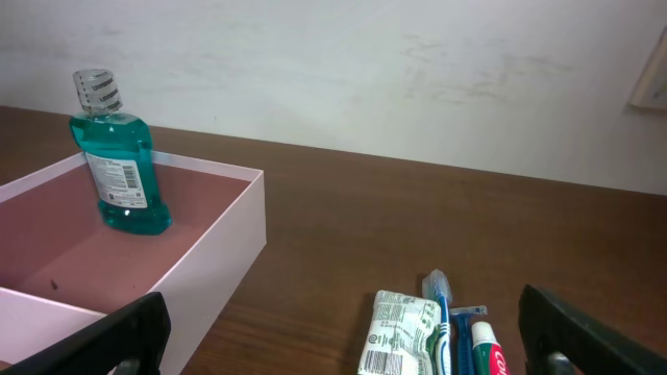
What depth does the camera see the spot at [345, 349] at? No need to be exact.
274 mm
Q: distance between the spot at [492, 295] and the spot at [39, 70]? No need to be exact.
883 mm
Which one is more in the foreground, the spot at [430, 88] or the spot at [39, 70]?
The spot at [430, 88]
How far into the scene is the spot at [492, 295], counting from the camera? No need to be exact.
340 mm
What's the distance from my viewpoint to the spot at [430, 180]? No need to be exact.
554 mm
